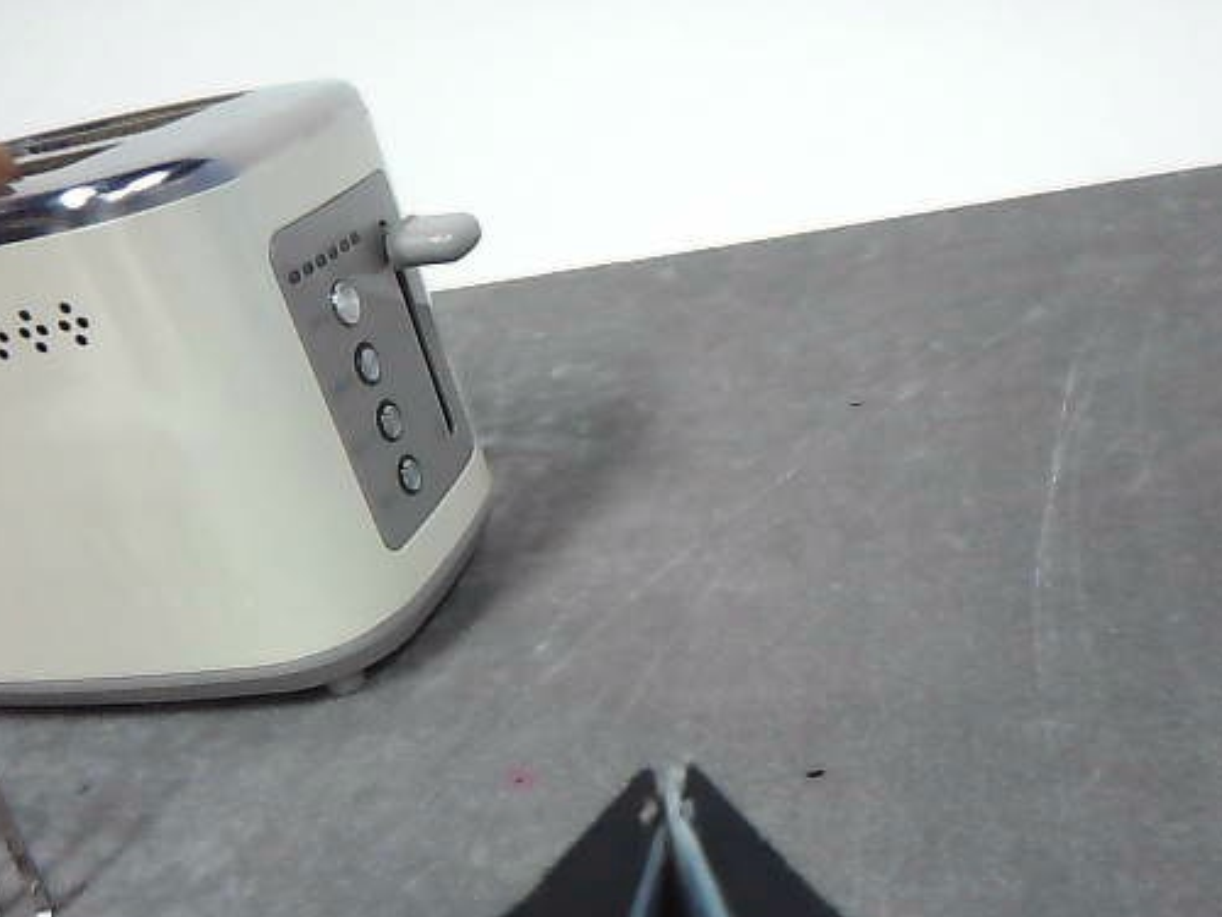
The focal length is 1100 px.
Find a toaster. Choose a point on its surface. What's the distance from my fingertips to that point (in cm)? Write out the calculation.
Where the fingertips would meet: pixel (678, 848), depth ≈ 12.3 cm
Toaster: pixel (135, 443), depth ≈ 32.8 cm
Ahead = object depth - fingertip depth = 32.8 - 12.3 = 20.5 cm
Right of the fingertips ≈ -15.9 cm
Down from the fingertips ≈ -7.1 cm
Total distance = √(ahead² + right² + down²) = √(20.5² + (-15.9)² + (-7.1)²) = 26.9 cm
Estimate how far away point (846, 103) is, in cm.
70.0
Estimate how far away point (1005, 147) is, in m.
0.70
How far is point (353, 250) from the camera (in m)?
0.36
